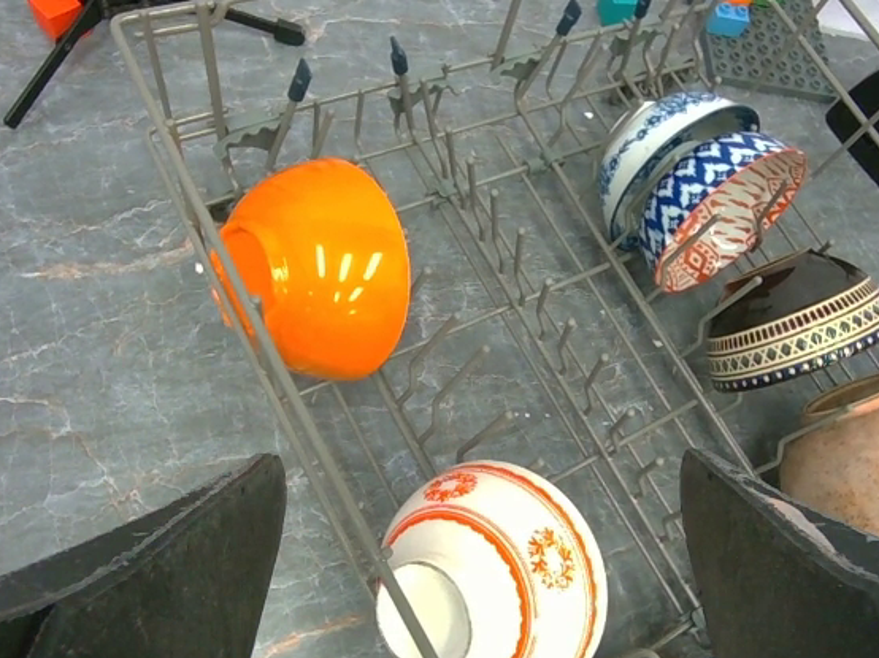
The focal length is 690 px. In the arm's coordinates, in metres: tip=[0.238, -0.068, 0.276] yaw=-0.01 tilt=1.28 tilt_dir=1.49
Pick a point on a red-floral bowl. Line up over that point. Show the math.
Red-floral bowl: at (494, 579)
Spot straight below the gripper: (401, 560)
Offset right in the image ≈ 0.036 m
Offset up in the image ≈ -0.009 m
Image right, in the arm's axes = (cos(yaw), sin(yaw)) = (cos(-0.01), sin(-0.01)) = (1.000, -0.010)
Image up, in the arm's axes = (-sin(yaw), cos(yaw)) = (0.010, 1.000)
Move = offset right × image right + offset up × image up = 0.036 × (1.000, -0.010) + (-0.009) × (0.010, 1.000) = (0.036, -0.009) m
Target = tip + move = (0.238, -0.068) + (0.036, -0.009) = (0.274, -0.077) m
Distance to move = √(0.036² + (-0.009)²) = 0.037 m
Lined up before moving (within 0.02 m)? 0.037 ≥ 0.02, so no
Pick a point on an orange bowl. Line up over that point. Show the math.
Orange bowl: at (322, 265)
Spot straight below the gripper: (401, 560)
Offset right in the image ≈ -0.042 m
Offset up in the image ≈ 0.129 m
Image right, in the arm's axes = (cos(yaw), sin(yaw)) = (cos(-0.01), sin(-0.01)) = (1.000, -0.010)
Image up, in the arm's axes = (-sin(yaw), cos(yaw)) = (0.010, 1.000)
Move = offset right × image right + offset up × image up = -0.042 × (1.000, -0.010) + 0.129 × (0.010, 1.000) = (-0.041, 0.129) m
Target = tip + move = (0.238, -0.068) + (-0.041, 0.129) = (0.197, 0.061) m
Distance to move = √((-0.041)² + 0.129²) = 0.135 m
Lined up before moving (within 0.02 m)? 0.135 ≥ 0.02, so no
